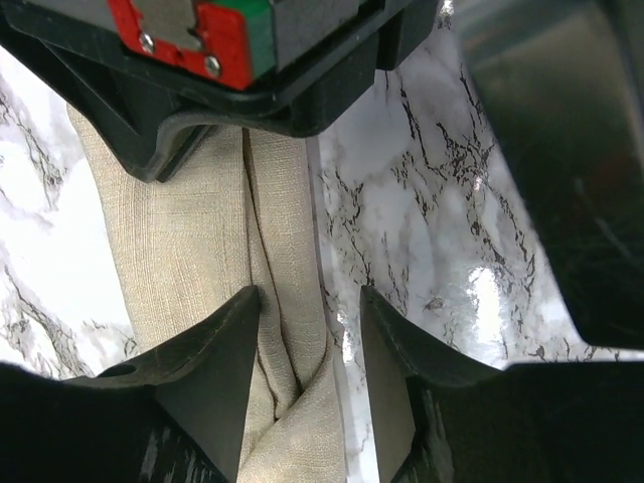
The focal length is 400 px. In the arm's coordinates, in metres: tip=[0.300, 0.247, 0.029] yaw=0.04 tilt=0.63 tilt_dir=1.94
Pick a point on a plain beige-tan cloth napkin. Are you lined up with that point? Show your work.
Plain beige-tan cloth napkin: at (215, 230)
Where the gripper would land if lowered vertically: (311, 290)
Error right in the picture ≈ -0.037 m
Error up in the picture ≈ 0.024 m
Picture right, in the arm's axes = (cos(yaw), sin(yaw)) = (cos(0.04), sin(0.04)) = (0.999, 0.040)
Picture up, in the arm's axes = (-sin(yaw), cos(yaw)) = (-0.040, 0.999)
Move = error right × picture right + error up × picture up = -0.037 × (0.999, 0.040) + 0.024 × (-0.040, 0.999) = (-0.038, 0.022) m
Goal = tip + move = (0.300, 0.247) + (-0.038, 0.022) = (0.262, 0.269) m
Distance to move = √((-0.038)² + 0.022²) = 0.044 m
Lined up (within 0.02 m)? 0.044 ≥ 0.02, so no
